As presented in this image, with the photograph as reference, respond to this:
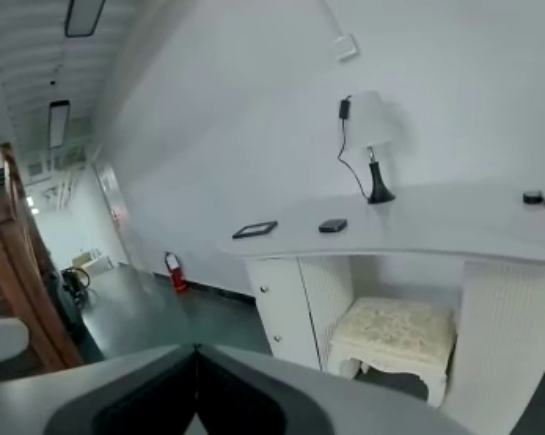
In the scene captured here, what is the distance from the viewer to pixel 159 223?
100.46 inches

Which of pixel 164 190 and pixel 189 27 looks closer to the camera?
pixel 189 27

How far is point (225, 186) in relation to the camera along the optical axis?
1.60 metres

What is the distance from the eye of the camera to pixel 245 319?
67.82 inches

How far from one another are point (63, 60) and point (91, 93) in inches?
37.56

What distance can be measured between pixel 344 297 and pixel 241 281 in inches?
45.42

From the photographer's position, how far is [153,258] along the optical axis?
124.38 inches

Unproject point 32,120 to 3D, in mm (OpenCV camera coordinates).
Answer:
(-3300, -1528, 2168)

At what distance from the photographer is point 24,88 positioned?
155.7 centimetres

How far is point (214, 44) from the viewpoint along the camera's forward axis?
120.7cm

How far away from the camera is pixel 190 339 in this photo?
62.92 inches

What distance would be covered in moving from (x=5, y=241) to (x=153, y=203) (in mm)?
1955

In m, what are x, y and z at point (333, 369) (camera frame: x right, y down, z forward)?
(0.245, 0.532, 0.784)

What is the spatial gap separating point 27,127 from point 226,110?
11.492ft

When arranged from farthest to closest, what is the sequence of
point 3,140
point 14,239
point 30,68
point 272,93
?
point 3,140
point 30,68
point 272,93
point 14,239

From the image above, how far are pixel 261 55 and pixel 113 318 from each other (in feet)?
9.63

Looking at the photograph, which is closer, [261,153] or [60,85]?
[261,153]

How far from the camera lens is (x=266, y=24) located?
0.99 metres

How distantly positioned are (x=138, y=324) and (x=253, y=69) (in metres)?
2.37

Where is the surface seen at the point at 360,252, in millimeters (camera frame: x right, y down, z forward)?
(203, 76, 555)

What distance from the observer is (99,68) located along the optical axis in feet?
6.76

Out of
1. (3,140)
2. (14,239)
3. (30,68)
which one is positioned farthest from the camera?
(3,140)

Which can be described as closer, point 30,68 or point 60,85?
point 30,68
